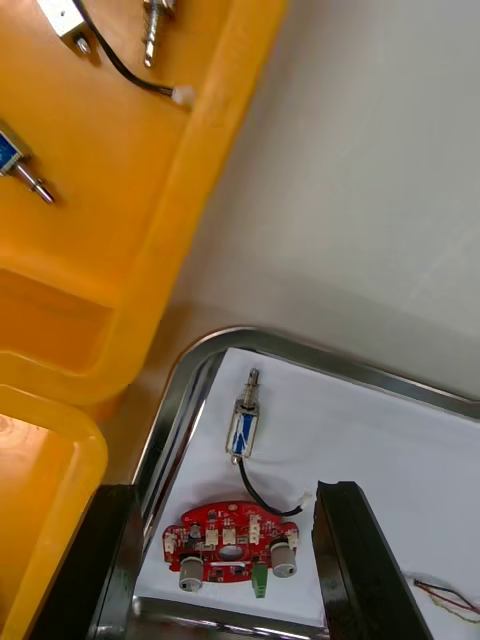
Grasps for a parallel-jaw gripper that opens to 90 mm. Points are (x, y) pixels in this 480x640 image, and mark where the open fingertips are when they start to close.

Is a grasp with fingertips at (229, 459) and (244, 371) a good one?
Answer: Yes

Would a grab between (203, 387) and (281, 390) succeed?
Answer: No

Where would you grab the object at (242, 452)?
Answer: [[212, 410], [273, 417]]

